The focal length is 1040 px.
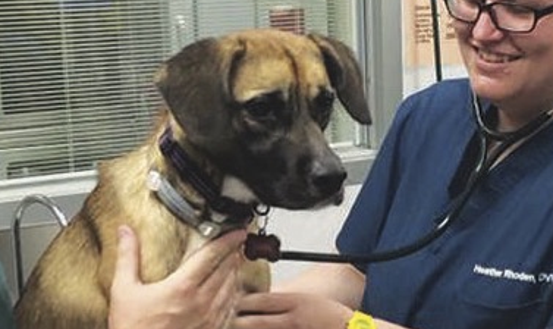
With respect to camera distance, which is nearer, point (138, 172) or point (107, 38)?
point (138, 172)

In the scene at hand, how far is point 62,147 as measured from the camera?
7.35ft

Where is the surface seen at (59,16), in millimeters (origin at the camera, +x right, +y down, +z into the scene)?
(-451, -307, 2199)

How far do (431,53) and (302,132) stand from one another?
4.42ft

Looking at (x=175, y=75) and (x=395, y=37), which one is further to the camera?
(x=395, y=37)

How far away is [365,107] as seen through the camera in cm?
139

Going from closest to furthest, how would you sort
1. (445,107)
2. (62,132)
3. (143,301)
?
(143,301), (445,107), (62,132)

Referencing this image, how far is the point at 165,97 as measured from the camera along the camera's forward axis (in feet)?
3.96

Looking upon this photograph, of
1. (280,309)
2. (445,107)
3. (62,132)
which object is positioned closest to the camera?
(280,309)

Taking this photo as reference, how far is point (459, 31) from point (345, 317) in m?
0.39

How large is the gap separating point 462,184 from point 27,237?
104 cm

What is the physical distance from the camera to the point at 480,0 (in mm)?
1256

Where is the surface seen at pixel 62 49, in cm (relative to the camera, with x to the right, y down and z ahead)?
(-45, -24, 221)

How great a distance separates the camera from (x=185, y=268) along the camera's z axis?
42.4 inches

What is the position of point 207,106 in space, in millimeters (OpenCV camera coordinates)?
(-78, -66, 1192)

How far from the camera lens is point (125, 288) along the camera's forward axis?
1081 millimetres

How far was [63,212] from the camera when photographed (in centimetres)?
214

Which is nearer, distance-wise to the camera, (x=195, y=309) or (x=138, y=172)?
(x=195, y=309)

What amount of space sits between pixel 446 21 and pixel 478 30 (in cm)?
132

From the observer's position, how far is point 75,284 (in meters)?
1.39

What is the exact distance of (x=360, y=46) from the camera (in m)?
2.49

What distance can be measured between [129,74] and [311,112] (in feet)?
3.42

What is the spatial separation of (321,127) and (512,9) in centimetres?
28
